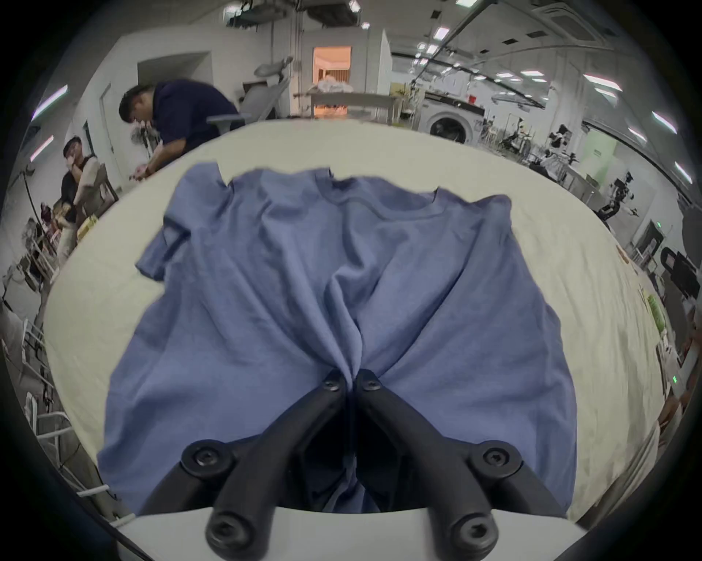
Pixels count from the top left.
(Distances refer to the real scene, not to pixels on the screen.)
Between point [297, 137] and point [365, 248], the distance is 53 centimetres.
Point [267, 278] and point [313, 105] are 210 centimetres apart.
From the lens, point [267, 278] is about 18 centimetres away.
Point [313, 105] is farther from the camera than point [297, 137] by 95 centimetres.
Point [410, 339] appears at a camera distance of 17 centimetres.
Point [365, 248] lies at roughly 19 centimetres from the camera.
